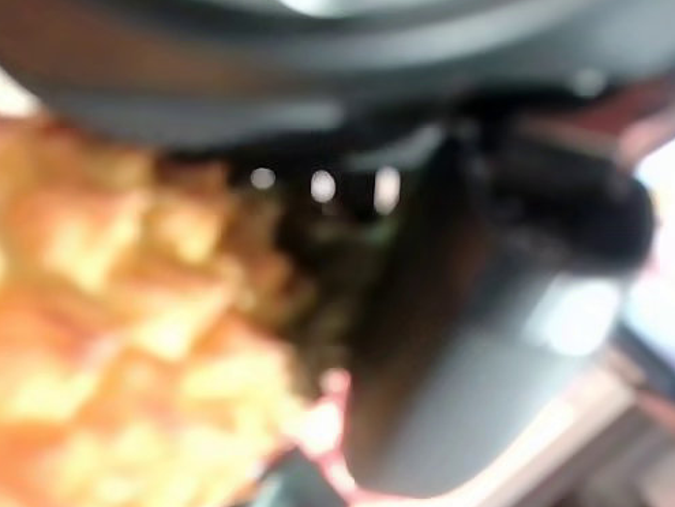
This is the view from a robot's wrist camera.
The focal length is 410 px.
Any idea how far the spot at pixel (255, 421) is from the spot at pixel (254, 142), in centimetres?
5.2 centimetres
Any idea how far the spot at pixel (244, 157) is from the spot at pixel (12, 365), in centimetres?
4.8 centimetres
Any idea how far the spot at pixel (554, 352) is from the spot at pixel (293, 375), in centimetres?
4.7 centimetres
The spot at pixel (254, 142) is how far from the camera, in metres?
0.066 metres
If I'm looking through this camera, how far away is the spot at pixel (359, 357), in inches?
2.9 inches
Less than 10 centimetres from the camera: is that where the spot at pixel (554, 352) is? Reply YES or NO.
YES
